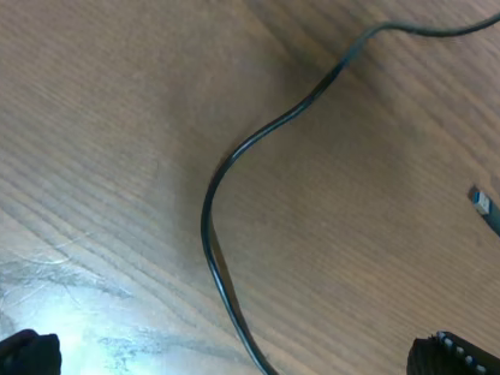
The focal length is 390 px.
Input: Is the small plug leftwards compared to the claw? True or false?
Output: False.
